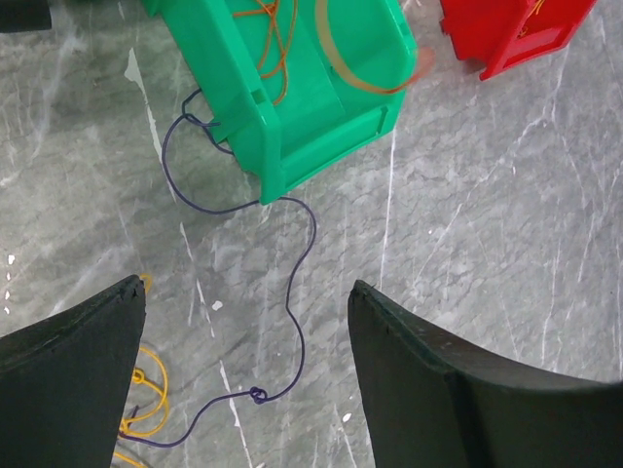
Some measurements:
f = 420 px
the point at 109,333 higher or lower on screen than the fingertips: lower
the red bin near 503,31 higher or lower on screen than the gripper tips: higher
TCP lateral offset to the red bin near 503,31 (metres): 0.199 to the right
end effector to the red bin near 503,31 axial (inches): 10.4
